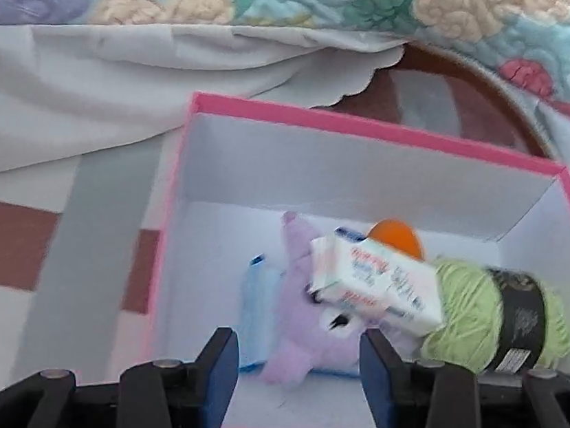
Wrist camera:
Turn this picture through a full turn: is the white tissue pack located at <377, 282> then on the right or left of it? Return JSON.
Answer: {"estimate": "right"}
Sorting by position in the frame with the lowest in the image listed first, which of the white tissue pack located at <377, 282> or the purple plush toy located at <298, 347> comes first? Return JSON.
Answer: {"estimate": "the purple plush toy"}
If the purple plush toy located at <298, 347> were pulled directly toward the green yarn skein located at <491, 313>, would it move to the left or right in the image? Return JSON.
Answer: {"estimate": "right"}
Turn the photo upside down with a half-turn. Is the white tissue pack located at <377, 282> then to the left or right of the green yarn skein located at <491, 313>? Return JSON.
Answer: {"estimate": "right"}
